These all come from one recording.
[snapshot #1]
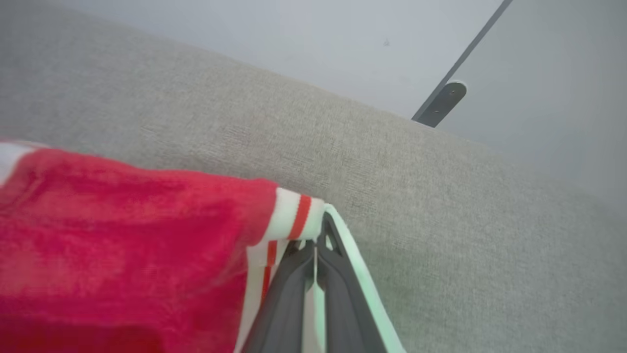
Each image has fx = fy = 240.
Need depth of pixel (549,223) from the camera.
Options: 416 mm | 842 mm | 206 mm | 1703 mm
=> 206 mm
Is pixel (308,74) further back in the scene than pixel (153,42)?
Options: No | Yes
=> Yes
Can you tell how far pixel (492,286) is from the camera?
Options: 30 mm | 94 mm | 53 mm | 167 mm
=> 167 mm
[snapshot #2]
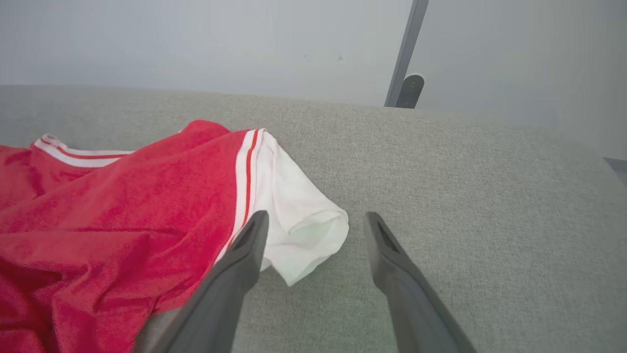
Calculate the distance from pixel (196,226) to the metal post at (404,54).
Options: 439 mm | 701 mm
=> 439 mm
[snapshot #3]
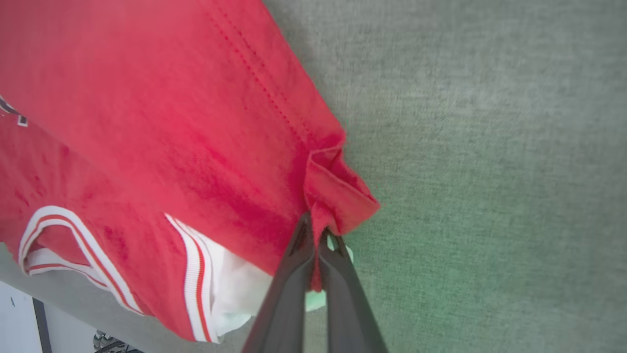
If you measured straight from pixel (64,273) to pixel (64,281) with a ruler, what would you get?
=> 7 mm.
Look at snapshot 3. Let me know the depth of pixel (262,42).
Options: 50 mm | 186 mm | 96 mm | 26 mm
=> 96 mm
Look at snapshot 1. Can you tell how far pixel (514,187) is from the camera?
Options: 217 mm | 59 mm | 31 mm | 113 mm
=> 217 mm
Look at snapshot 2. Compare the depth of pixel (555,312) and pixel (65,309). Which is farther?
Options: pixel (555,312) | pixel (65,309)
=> pixel (555,312)
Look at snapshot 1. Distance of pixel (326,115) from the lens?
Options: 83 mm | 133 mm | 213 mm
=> 213 mm
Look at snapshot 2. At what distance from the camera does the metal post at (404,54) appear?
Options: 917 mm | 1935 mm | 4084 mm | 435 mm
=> 435 mm
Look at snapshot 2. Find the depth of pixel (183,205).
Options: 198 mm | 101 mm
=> 198 mm
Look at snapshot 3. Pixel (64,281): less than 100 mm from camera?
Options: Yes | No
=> No
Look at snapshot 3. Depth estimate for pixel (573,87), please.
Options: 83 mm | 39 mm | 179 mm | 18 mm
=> 83 mm
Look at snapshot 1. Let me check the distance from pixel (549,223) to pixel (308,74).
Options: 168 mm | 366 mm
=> 366 mm
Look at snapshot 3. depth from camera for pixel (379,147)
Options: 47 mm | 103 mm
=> 103 mm
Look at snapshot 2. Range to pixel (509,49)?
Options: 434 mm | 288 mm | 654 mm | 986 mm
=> 434 mm
